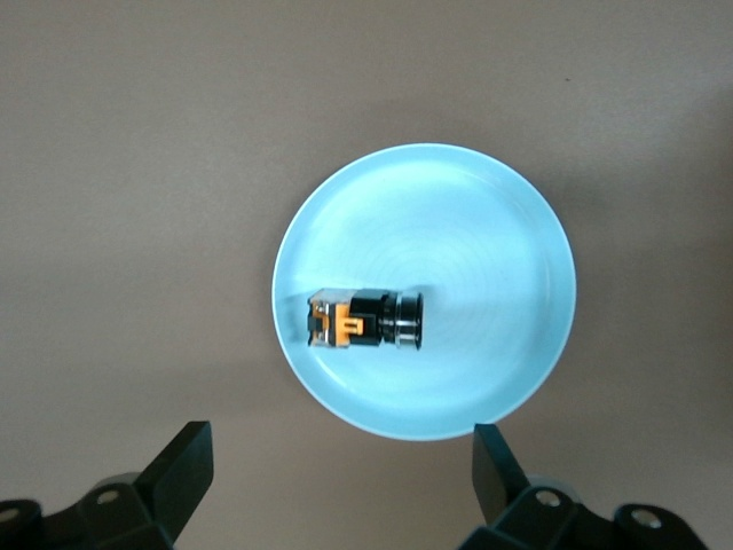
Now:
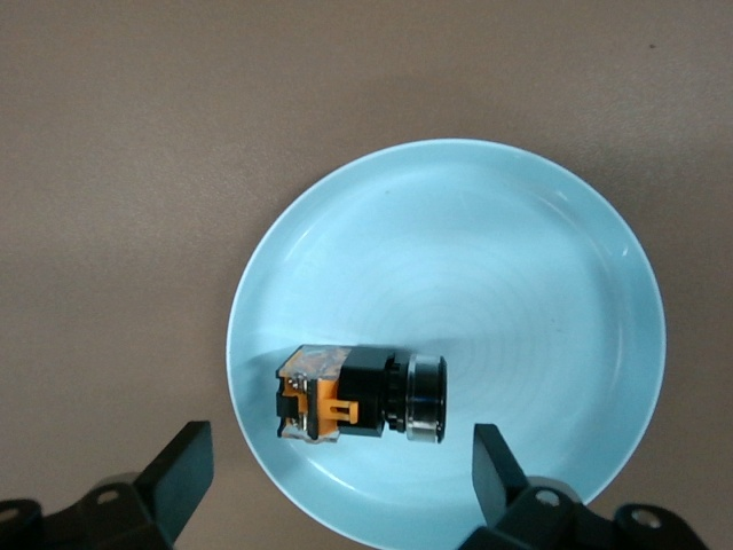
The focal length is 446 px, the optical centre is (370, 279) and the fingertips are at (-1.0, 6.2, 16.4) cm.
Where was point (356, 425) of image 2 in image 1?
[362, 336]
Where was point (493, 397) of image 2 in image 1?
[459, 327]
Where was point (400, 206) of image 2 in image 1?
[394, 190]
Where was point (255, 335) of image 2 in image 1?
[291, 280]
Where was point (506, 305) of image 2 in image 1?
[469, 262]
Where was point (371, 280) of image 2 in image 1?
[372, 242]
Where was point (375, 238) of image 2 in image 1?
[376, 212]
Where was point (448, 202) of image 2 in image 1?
[428, 188]
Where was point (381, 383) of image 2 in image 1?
[378, 308]
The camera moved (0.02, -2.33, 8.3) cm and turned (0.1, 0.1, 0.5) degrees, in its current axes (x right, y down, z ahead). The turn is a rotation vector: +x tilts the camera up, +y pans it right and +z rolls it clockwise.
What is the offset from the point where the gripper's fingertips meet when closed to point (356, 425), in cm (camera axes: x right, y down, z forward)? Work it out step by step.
Same point in image 1: (362, 336)
Lens distortion: small
Without the rotation = (362, 336) rotated by (-0.1, -0.1, -0.5) degrees = (362, 337)
Shift in y = 337 − 425 = -88 px
Pixels from centre = 337 − 279 = 58 px
Depth = (focal length × move down − pixels from centre × move ahead) ÷ shift = (446 × (-2.33) − 58 × 8.3) ÷ (-88) = (-1039.18 − 481.4) ÷ (-88) = -1520.58 ÷ (-88) = 17.3 cm
Right of the camera = (x − centre x) × depth ÷ focal length = (356 − 370) × 17.3 ÷ 446 = -0.5 cm
Down from the camera = (y − centre y) × depth ÷ focal length = (425 − 279) × 17.3 ÷ 446 = 5.7 cm
Offset = (right, down, depth) − fingertips = (-0.5, 5.7, 17.3) − (-1.0, 6.2, 16.4) = (0.5, -0.5, 0.9) cm
Would closing now pinch that exact spot? maybe
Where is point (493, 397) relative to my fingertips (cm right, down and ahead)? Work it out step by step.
Same point in image 1: (459, 327)
Lens distortion: small
Without the rotation = (459, 327) rotated by (-0.1, -0.1, -0.5) degrees = (459, 327)
Shift in y = 327 − 397 = -70 px
Pixels from centre = 327 − 279 = 48 px
Depth = (focal length × move down − pixels from centre × move ahead) ÷ shift = (446 × (-2.33) − 48 × 8.3) ÷ (-70) = (-1039.18 − 398.4) ÷ (-70) = -1437.58 ÷ (-70) = 20.5 cm
Right of the camera = (x − centre x) × depth ÷ focal length = (493 − 370) × 20.5 ÷ 446 = 5.7 cm
Down from the camera = (y − centre y) × depth ÷ focal length = (397 − 279) × 20.5 ÷ 446 = 5.4 cm
Offset = (right, down, depth) − fingertips = (5.7, 5.4, 20.5) − (-1.0, 6.2, 16.4) = (6.7, -0.8, 4.1) cm
Would closing now pinch that exact spot? no
